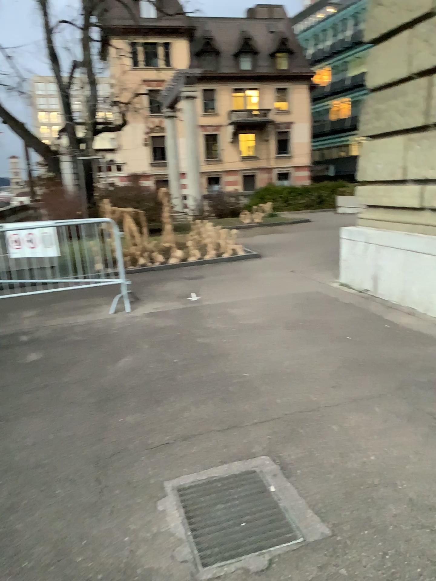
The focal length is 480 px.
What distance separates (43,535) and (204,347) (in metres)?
2.37

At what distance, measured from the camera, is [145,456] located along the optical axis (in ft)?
8.67

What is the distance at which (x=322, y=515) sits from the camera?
207cm

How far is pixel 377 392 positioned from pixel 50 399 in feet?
7.48

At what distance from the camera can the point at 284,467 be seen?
2432mm

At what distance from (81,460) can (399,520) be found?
1643 millimetres

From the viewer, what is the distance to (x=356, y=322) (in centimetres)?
459

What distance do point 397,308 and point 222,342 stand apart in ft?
6.10

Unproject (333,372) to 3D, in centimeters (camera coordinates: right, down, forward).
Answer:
(85, 64, 352)

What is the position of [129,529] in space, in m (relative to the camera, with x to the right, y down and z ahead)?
(-0.38, 1.07, 2.10)

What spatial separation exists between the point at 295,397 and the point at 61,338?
8.94ft

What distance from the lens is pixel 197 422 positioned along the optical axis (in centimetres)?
297

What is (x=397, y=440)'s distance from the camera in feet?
8.43

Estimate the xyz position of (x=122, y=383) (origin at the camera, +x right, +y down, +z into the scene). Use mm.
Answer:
(-717, 756, 3664)

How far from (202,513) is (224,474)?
0.95ft

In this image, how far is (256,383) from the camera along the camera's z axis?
347cm

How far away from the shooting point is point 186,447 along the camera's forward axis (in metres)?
2.70

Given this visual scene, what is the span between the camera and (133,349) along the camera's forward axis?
4.41 meters
